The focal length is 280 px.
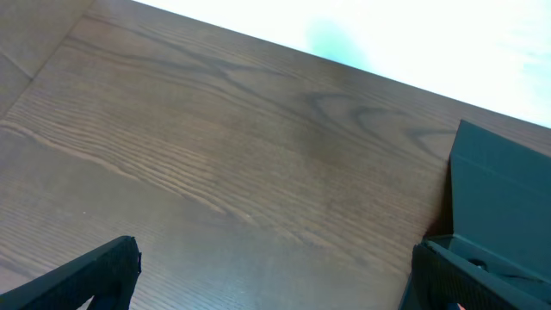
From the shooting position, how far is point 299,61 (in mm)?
562

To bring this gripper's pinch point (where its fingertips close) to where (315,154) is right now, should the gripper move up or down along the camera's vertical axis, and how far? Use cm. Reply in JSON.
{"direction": "up", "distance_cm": 3.5}

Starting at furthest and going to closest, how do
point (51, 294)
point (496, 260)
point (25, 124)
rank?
point (25, 124)
point (496, 260)
point (51, 294)

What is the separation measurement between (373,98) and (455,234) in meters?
0.276

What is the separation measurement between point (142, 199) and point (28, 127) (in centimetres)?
26.5

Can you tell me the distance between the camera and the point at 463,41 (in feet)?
1.390

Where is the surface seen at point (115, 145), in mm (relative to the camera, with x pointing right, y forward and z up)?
(-289, 498, 17)

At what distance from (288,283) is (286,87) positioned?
348 mm

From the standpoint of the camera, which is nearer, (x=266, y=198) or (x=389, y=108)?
(x=266, y=198)

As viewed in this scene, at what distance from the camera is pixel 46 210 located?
1.507ft

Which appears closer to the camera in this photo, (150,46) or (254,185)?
(254,185)

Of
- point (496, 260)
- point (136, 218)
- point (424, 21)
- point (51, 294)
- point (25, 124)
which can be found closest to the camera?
point (51, 294)

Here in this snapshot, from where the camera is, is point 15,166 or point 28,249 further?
point 15,166

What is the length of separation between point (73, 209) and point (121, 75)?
0.867 ft

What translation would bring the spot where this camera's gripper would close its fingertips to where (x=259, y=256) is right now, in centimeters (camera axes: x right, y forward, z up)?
(-2.7, 34.5, -12.5)

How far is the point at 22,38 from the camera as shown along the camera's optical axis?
50.4 cm

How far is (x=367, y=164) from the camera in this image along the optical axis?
49.2cm

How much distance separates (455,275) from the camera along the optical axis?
0.240 feet

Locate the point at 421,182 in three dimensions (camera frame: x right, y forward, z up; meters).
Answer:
(0.250, 0.483, -0.046)

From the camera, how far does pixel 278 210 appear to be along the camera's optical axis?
464mm

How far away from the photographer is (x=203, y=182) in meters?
0.478

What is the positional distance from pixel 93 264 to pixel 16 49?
0.639 meters

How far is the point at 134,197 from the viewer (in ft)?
1.536

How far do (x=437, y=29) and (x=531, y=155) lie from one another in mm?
299

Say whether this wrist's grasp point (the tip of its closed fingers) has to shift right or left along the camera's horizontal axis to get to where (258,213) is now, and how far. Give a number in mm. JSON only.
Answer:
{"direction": "left", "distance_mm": 30}

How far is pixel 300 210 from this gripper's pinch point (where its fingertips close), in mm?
376

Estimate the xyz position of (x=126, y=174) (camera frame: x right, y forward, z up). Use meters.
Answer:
(-0.260, 0.481, -0.033)
